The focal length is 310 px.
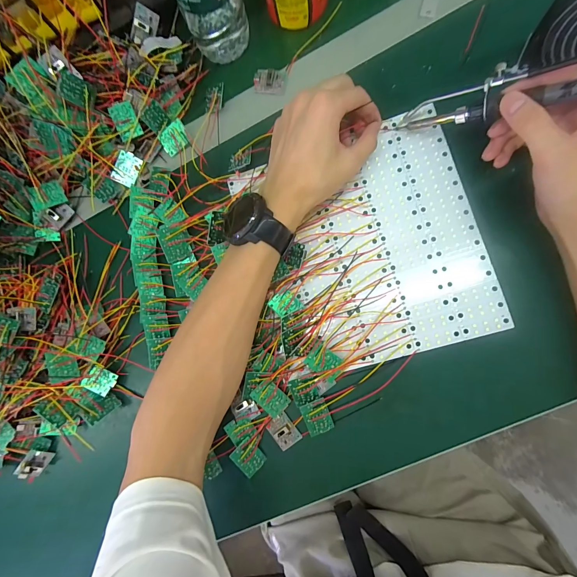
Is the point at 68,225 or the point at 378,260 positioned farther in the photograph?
the point at 68,225

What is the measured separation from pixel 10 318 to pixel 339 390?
36.3 cm

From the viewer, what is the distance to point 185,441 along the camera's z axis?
0.832ft

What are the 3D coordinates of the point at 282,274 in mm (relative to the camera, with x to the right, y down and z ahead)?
(-6, -14, 312)

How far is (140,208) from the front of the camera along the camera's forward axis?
35.1 centimetres

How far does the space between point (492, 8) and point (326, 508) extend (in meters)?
0.63

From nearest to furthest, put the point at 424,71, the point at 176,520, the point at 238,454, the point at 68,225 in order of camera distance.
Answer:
the point at 176,520, the point at 238,454, the point at 424,71, the point at 68,225

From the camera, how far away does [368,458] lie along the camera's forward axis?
0.30 m

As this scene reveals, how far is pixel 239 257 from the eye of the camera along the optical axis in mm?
274

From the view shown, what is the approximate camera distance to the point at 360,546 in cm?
39.0

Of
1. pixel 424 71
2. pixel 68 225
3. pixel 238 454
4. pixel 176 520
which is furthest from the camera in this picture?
pixel 68 225

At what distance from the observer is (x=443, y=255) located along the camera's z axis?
1.022ft

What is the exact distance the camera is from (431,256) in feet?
1.03

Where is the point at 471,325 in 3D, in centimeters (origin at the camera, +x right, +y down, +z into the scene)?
(17.6, 3.7, 29.9)

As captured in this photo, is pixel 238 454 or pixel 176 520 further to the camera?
pixel 238 454

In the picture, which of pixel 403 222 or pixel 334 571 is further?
pixel 334 571

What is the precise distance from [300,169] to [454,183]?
0.16 meters

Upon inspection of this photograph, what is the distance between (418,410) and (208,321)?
0.741 ft

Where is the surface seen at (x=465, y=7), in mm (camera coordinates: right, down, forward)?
(183, -290, 337)

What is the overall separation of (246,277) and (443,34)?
33.1 cm

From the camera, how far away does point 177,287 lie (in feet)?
1.10

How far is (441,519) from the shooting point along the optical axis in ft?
1.26

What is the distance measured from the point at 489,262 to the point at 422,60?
0.736 ft
